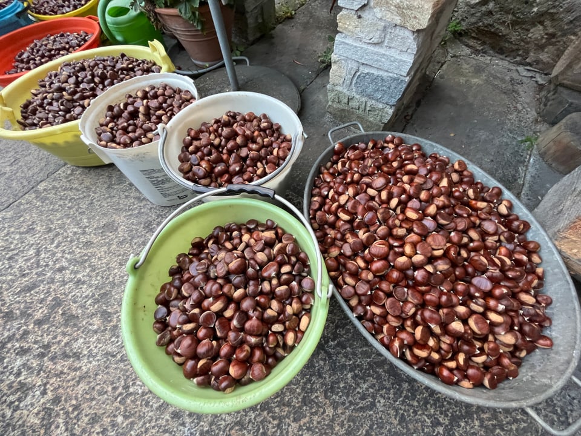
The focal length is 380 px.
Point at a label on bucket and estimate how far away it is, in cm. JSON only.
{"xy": [165, 184], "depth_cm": 78.2}
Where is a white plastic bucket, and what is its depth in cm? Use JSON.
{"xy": [217, 111], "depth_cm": 76.6}
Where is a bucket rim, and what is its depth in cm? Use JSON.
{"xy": [208, 394], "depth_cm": 48.9}
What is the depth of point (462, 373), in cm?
49.4
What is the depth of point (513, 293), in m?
0.536
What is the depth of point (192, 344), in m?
0.512
